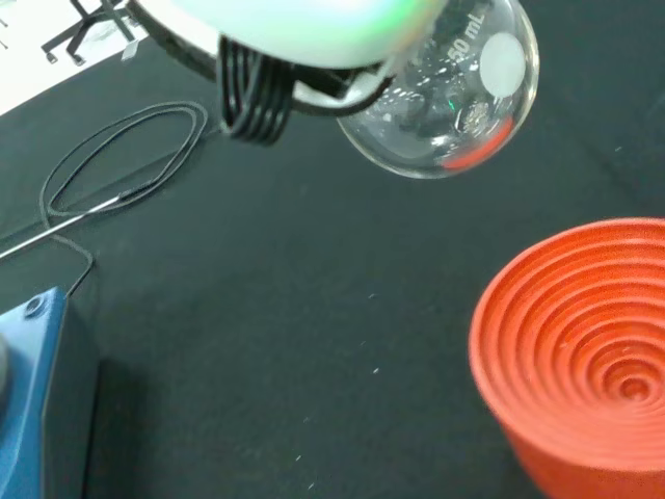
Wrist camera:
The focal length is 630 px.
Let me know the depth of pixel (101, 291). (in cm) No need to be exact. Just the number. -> 44
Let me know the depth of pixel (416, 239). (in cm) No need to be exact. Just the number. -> 35
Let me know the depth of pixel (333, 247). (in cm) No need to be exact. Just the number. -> 37
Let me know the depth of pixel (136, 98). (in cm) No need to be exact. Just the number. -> 66
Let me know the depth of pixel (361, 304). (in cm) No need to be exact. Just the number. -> 33
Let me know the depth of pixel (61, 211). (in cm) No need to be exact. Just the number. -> 55
